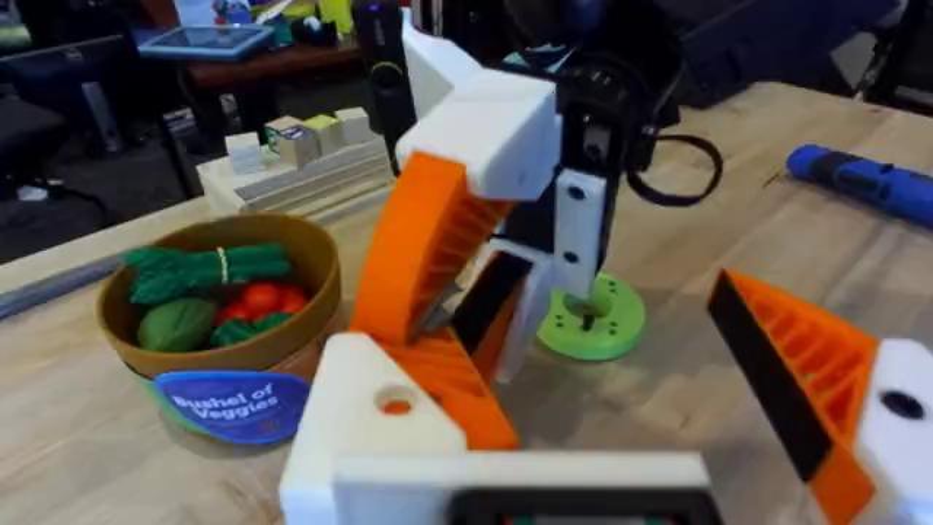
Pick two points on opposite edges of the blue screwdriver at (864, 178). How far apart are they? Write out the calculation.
Actual span ≈ 4.5 cm
Endpoints: (857, 202), (871, 159)
Span in the image = √((871 - 857)² + (202 - 159)²) = 45 px
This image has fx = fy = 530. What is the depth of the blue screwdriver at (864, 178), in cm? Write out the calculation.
Distance from the camera = focal length · actual span / span in the image = 530 · 4.5 / 45 = 53.0 cm
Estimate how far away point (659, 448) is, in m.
0.330
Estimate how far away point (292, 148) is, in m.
0.523
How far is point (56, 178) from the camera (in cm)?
256.0
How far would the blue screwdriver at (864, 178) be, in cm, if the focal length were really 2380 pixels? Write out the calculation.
Distance from the camera = focal length · actual span / span in the image = 2380 · 4.5 / 45 = 238.0 cm
